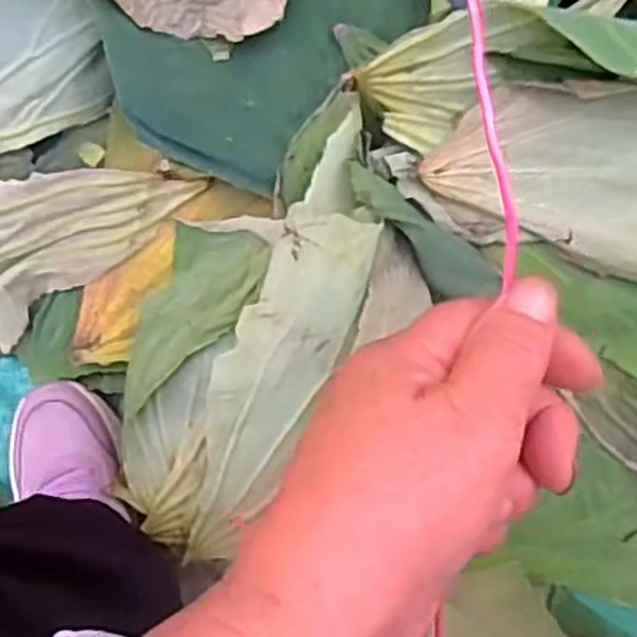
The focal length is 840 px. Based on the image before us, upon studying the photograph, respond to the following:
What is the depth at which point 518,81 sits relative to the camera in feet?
1.920

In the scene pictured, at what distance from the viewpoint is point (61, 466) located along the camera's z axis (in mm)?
612

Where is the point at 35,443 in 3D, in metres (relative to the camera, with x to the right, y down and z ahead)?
(-0.216, 0.095, 0.626)

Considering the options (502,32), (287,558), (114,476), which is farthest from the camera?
(114,476)

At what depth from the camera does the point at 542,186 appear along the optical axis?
0.616m

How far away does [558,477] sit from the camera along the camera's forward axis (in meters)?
0.244

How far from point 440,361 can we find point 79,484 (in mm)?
442

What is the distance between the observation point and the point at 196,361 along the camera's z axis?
1.939 ft

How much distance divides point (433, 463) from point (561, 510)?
48.8 centimetres

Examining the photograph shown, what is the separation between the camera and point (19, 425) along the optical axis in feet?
2.090

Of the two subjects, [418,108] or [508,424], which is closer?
[508,424]

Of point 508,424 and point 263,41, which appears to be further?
point 263,41

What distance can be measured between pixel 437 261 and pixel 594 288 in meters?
0.125

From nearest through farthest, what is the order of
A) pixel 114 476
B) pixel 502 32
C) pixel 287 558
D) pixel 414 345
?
pixel 287 558
pixel 414 345
pixel 502 32
pixel 114 476

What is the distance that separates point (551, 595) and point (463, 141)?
1.125 feet

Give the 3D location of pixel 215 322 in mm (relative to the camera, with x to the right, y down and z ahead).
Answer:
(-73, 2, 592)

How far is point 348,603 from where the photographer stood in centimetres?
19.3

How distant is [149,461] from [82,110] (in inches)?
10.53

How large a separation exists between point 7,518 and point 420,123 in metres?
0.376

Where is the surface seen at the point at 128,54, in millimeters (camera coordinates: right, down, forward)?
(-136, -189, 592)

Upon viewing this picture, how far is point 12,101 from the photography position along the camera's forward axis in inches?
24.16

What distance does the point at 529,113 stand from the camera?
0.597 metres

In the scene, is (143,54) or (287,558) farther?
(143,54)
